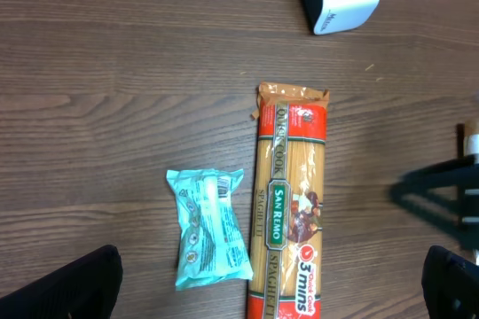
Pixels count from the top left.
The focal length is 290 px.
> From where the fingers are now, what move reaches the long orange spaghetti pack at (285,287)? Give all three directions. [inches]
right by 0.8 in, down by 7.4 in and forward by 5.9 in
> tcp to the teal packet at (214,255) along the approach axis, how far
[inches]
6.3 in
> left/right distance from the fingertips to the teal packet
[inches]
left by 2.2 in
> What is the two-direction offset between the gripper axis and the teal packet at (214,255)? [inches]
left by 2.2 in and down by 6.0 in
